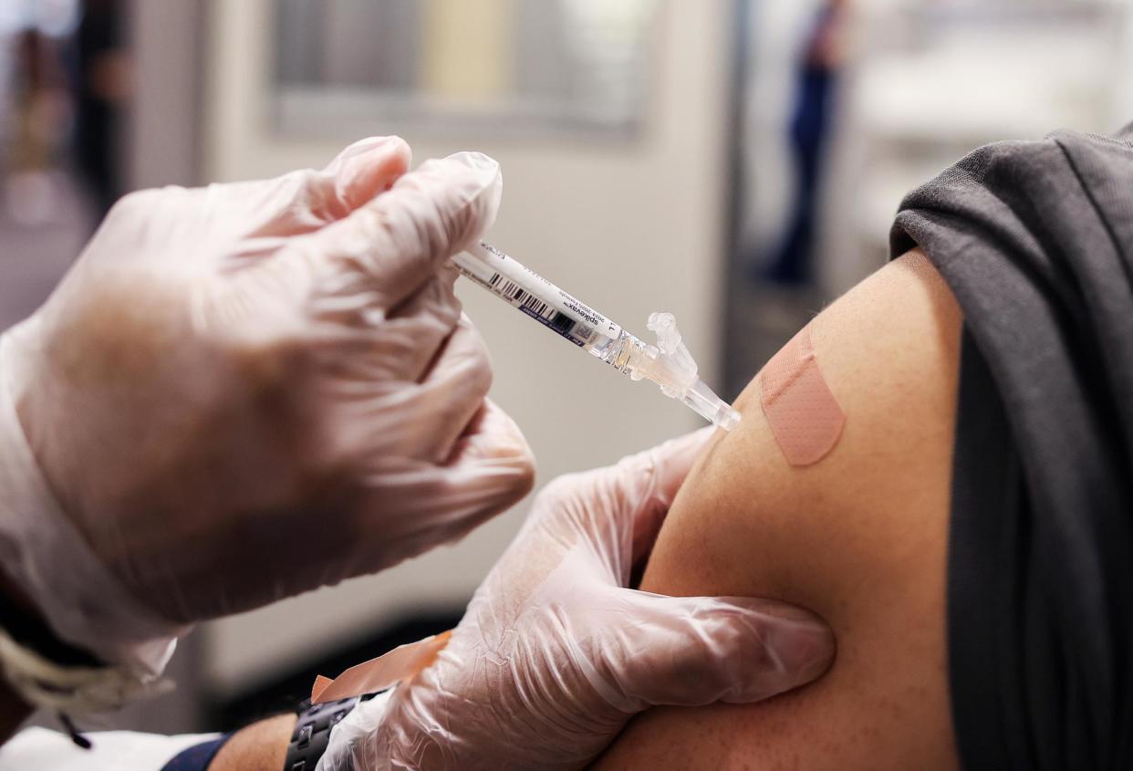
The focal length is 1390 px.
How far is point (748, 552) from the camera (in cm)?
35.3
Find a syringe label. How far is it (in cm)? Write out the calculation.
Pixel: (541, 311)
Edge pixels: (488, 279), (591, 341)
Size in the image = √((591 - 488)² + (341 - 279)²) = 120 px
True size ≈ 3.3 cm
Depth = focal length × true size / size in the image = 1390 × 3.3 / 120 = 38.2 cm
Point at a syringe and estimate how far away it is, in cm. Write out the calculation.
Pixel: (599, 330)
Edge pixels: (462, 253), (738, 411)
Size in the image = √((738 - 462)² + (411 - 253)²) = 318 px
True size ≈ 8.7 cm
Depth = focal length × true size / size in the image = 1390 × 8.7 / 318 = 38.0 cm
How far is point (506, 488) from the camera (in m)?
0.36
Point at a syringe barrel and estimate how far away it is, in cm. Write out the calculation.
Pixel: (536, 296)
Edge pixels: (462, 253), (616, 339)
Size in the image = √((616 - 462)² + (339 - 253)²) = 176 px
True size ≈ 4.8 cm
Depth = focal length × true size / size in the image = 1390 × 4.8 / 176 = 37.9 cm
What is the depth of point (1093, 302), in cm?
30.7
